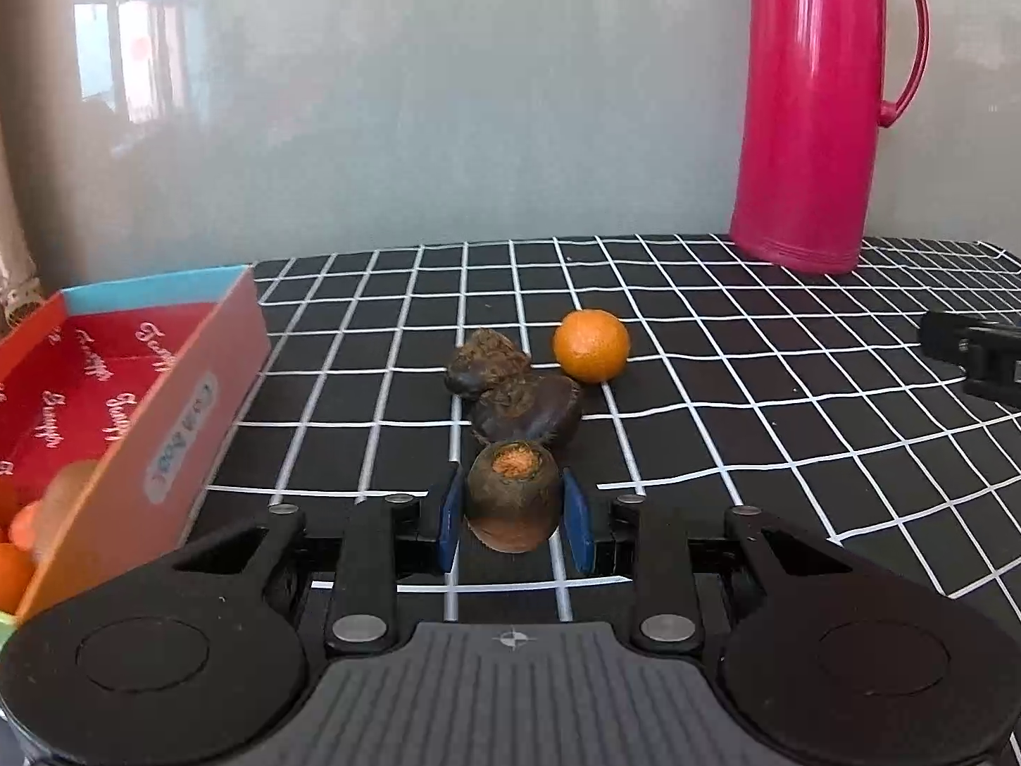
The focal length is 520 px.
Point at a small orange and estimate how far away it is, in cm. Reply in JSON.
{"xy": [591, 338], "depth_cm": 26.7}
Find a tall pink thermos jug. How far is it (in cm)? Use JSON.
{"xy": [817, 109], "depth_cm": 35.4}
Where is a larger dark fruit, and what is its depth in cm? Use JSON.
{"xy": [512, 507], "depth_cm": 12.9}
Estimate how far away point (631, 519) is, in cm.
9.8
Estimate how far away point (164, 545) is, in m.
0.166
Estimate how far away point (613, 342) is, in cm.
26.8
